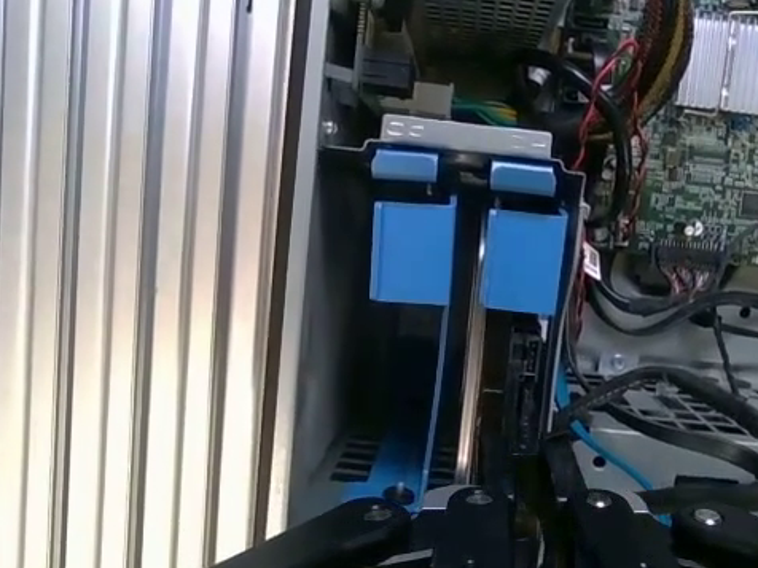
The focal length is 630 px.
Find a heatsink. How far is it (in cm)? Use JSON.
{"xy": [734, 53], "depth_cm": 29.0}
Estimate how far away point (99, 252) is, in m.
0.315
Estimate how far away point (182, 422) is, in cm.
32.3
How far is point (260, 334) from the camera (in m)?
0.323
